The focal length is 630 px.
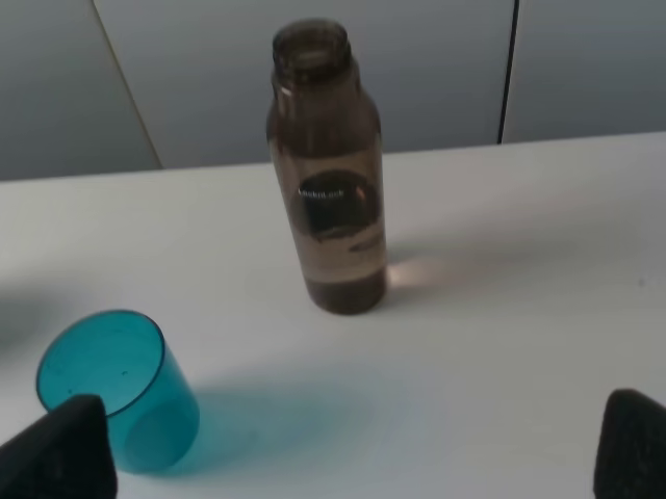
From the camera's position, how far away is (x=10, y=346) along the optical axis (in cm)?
46.5

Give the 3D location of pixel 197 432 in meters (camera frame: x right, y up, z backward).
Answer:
(-0.088, -0.116, -0.407)

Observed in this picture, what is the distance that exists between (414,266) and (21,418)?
29.3cm

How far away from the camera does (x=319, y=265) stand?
1.365ft

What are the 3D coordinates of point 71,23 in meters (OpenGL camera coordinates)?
(-0.258, 0.223, -0.626)

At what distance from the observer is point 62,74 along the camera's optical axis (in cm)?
67.3

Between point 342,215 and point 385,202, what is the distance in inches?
6.19

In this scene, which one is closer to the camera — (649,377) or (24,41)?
(649,377)

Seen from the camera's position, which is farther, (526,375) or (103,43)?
(103,43)

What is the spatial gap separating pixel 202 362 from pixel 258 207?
149mm

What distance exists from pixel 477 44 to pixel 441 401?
38.5 cm

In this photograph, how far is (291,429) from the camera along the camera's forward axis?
403 millimetres

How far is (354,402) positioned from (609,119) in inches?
18.46

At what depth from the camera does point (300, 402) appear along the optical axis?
41.4cm

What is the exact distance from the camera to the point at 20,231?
536 millimetres

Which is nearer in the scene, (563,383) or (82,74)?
(563,383)

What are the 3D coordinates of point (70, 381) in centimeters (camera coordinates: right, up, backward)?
(-14.9, -7.3, -35.9)

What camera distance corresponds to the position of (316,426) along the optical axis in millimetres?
403

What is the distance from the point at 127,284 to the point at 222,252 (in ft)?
0.248

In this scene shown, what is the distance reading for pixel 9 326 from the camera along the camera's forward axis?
1.563 ft

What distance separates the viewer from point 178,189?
0.553 metres
